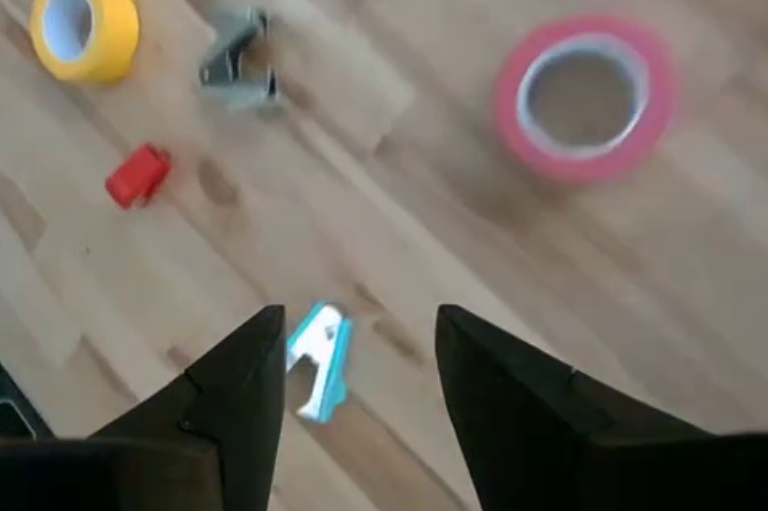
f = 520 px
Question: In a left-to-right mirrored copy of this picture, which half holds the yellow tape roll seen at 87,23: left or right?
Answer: right

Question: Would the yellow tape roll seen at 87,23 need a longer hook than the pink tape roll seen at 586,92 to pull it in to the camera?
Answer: yes

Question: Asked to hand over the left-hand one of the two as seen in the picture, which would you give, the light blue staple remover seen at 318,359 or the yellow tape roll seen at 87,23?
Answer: the yellow tape roll

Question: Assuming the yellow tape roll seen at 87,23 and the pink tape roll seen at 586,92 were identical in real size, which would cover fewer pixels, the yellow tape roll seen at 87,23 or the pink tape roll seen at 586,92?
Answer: the yellow tape roll

